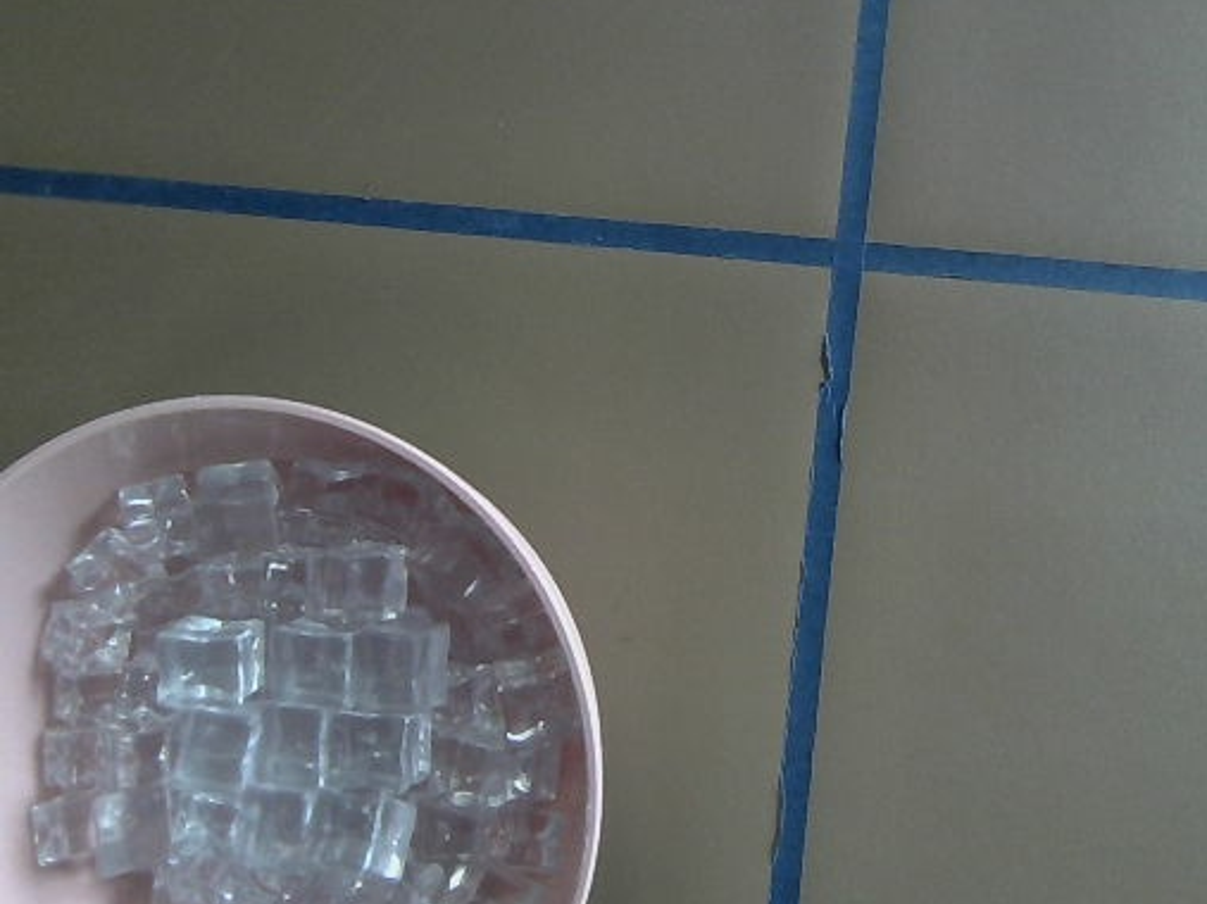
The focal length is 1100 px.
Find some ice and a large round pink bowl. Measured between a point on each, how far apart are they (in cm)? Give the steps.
Ice: at (60, 819), depth ≈ 33.4 cm
Large round pink bowl: at (55, 491), depth ≈ 31.0 cm
Difference in the image plane ≈ 10.4 cm
Depth difference = 33.4 − 31.0 = 2.4 cm
Total distance = √(difference in the image plane² + depth difference²) = √(10.4² + 2.4²) = 10.7 cm
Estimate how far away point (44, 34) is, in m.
0.403
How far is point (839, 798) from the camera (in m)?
0.374
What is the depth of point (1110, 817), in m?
0.369
